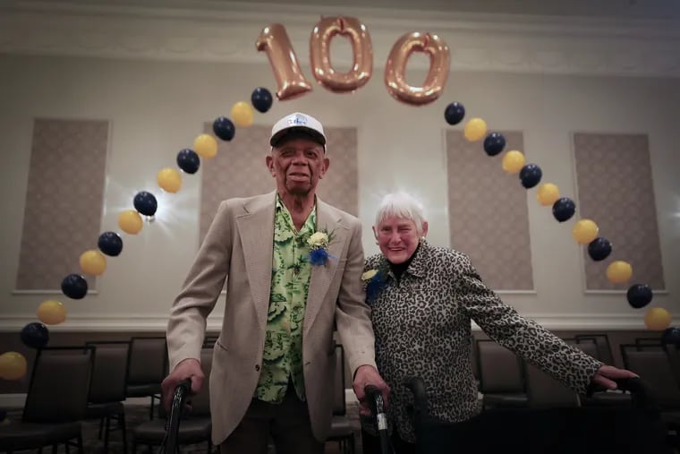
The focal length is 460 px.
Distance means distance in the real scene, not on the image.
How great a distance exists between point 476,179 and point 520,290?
163 centimetres

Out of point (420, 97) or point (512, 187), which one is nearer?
point (420, 97)

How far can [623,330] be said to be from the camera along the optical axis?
6.15m

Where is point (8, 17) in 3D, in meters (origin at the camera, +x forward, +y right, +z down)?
(6.14, -4.44, -2.80)

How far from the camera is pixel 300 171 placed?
1564 millimetres

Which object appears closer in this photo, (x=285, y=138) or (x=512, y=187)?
(x=285, y=138)

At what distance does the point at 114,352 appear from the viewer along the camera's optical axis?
14.0 ft

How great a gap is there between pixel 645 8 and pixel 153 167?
23.2 feet

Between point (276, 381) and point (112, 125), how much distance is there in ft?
19.2

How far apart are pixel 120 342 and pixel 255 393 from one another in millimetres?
3803

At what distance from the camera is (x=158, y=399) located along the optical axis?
498 centimetres

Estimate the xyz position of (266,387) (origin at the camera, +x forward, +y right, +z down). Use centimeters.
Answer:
(147, -24, 51)

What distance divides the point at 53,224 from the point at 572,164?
7119mm

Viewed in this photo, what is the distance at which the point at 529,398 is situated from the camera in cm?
341

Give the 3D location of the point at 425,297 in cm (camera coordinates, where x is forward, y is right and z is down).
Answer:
(172, 32, 26)

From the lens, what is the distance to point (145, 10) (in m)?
6.25

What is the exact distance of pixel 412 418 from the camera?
165 cm

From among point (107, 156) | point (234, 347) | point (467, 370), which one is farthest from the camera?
point (107, 156)

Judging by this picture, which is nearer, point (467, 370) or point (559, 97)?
point (467, 370)

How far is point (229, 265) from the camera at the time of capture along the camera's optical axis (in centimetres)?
158

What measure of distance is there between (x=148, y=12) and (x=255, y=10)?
145 centimetres

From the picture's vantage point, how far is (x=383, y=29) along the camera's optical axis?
6574 millimetres

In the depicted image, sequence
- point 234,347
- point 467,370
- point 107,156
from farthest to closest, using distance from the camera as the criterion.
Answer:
point 107,156 > point 467,370 > point 234,347
